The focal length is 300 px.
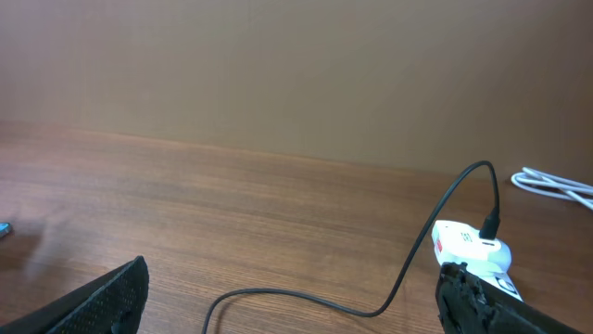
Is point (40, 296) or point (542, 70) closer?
point (40, 296)

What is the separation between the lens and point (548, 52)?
1.549 ft

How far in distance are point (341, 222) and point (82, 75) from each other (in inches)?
24.81

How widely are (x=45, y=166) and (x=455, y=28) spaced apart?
2.422ft

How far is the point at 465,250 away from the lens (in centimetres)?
31.1

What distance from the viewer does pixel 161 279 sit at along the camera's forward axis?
32.0cm

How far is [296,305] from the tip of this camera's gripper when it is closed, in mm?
231

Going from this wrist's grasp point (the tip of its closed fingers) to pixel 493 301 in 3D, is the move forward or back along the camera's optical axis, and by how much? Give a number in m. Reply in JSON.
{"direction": "back", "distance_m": 0.025}

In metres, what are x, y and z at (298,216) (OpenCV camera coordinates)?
(0.008, 0.073, 0.439)

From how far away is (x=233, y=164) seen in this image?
57.8cm

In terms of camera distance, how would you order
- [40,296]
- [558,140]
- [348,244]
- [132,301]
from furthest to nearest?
1. [558,140]
2. [348,244]
3. [40,296]
4. [132,301]

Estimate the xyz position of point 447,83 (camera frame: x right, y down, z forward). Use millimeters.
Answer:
(268, -144, 518)

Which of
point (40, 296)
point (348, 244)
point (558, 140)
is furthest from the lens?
point (558, 140)

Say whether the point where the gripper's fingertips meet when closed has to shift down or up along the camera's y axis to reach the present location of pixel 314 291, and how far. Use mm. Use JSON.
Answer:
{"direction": "down", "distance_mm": 98}

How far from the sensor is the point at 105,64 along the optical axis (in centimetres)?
62.0

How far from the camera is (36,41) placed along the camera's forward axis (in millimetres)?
627

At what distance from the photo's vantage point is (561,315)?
0.306 m

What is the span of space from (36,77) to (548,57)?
100.1 cm

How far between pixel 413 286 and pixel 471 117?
0.354m

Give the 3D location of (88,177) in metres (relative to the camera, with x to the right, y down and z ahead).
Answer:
(-0.347, 0.019, 0.505)

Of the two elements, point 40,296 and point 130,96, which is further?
point 130,96

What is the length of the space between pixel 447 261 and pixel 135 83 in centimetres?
64.6

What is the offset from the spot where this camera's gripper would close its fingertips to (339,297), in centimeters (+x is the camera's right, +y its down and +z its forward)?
(4.8, 10.2, 21.8)

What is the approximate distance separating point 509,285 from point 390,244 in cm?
13.1

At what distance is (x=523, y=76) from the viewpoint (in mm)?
493

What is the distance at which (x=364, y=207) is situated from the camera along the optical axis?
46.9 centimetres

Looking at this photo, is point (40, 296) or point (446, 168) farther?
point (446, 168)
